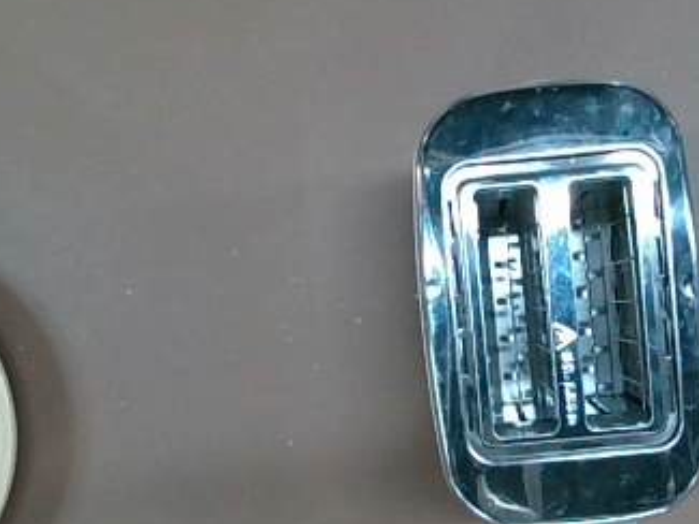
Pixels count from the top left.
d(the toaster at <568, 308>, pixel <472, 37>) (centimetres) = 28
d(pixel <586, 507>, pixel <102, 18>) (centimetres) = 52
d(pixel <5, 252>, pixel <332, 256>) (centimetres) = 26
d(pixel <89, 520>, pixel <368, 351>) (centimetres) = 26
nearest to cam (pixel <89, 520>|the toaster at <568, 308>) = toaster at <568, 308>
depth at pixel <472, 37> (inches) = 25
